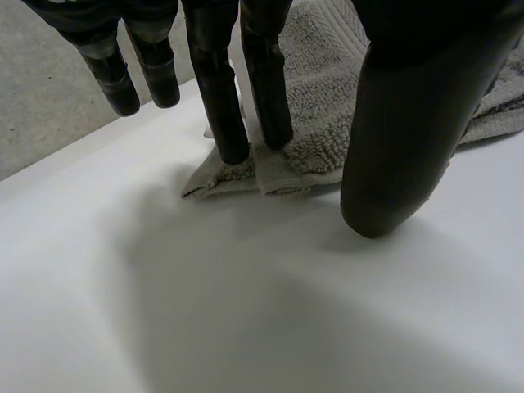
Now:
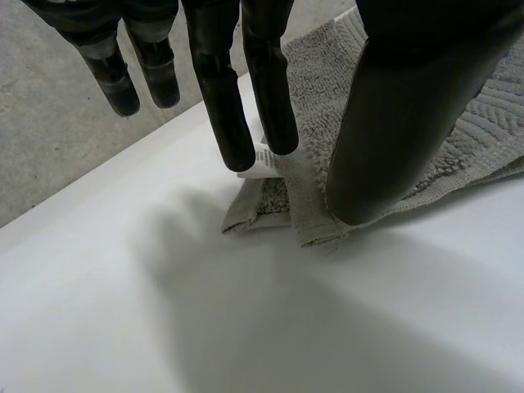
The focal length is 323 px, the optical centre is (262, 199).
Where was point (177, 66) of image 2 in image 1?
hidden
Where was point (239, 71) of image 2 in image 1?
hidden
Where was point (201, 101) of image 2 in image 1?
hidden
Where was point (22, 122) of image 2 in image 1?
out of view
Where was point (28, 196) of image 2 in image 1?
out of view
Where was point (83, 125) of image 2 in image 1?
[43, 106]
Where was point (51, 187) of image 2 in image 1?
[4, 170]
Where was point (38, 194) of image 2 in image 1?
out of view
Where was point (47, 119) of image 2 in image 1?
[1, 97]
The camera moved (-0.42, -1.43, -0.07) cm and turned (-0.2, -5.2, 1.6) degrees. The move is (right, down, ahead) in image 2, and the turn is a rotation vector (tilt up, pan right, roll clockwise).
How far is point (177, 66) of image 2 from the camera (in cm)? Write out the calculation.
Match in image 1: hidden, so can't triangulate
Depth by eye ≈ 53.2 cm
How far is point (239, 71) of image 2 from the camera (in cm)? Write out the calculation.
Match in image 1: hidden, so can't triangulate
Depth by eye ≈ 59.4 cm
